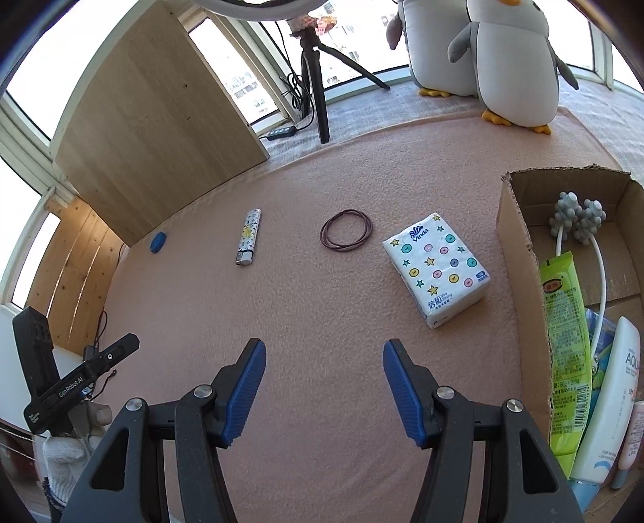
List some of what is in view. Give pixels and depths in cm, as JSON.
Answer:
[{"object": "tripod", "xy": [318, 81], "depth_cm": 28.7}]

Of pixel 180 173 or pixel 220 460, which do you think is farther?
pixel 180 173

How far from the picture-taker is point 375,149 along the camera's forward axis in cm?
28.8

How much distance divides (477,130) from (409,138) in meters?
0.096

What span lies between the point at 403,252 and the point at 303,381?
0.435ft

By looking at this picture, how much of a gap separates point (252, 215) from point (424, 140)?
246 millimetres

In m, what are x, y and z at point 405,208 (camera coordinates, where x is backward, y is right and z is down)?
(-0.229, 0.081, -0.069)

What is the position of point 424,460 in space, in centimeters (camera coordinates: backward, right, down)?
(-13.0, 7.1, 12.8)

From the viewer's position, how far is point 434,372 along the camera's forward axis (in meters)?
0.158

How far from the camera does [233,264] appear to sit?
30.6cm

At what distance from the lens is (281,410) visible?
0.193m

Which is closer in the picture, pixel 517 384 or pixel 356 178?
pixel 517 384

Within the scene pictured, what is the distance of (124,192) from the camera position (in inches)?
17.18

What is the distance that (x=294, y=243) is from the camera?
272 millimetres

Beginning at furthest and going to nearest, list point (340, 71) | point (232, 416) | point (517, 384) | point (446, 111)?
point (340, 71) > point (446, 111) > point (517, 384) > point (232, 416)

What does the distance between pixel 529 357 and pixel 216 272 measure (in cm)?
34.6

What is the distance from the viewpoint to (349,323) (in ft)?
0.668

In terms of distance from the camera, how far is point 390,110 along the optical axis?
1.067 feet
